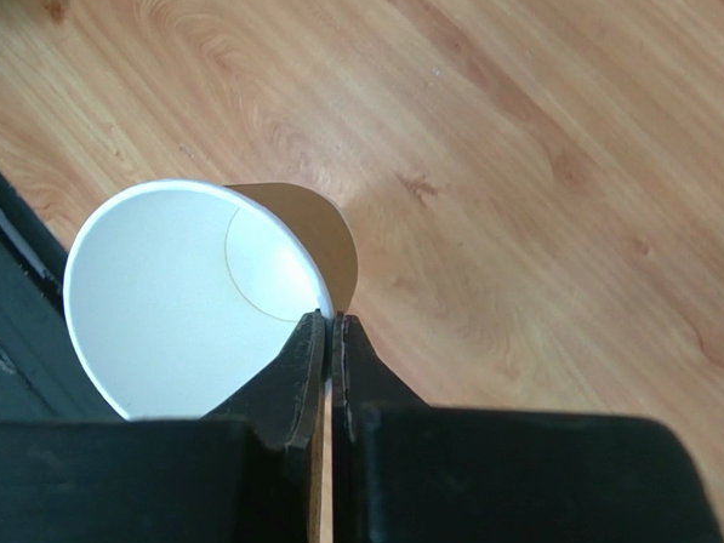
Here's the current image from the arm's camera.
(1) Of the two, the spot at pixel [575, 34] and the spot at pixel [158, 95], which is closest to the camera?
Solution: The spot at pixel [575, 34].
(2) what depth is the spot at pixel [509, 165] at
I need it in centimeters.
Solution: Approx. 27.1 cm.
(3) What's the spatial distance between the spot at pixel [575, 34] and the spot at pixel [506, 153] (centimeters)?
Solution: Approx. 6.2 cm.
